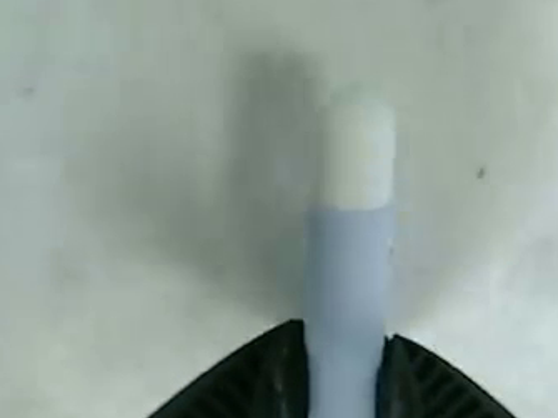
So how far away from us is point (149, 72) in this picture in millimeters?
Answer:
119 mm or so.
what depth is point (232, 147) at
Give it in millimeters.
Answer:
Roughly 121 mm.
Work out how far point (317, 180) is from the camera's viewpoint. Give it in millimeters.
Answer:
120 mm from the camera.
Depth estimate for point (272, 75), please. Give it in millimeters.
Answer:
Roughly 117 mm from the viewpoint.
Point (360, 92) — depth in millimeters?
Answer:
116 mm from the camera.
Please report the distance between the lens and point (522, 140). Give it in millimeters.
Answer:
Point (522, 140) sits about 116 mm away.
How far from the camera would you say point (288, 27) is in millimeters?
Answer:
It's 114 mm away.
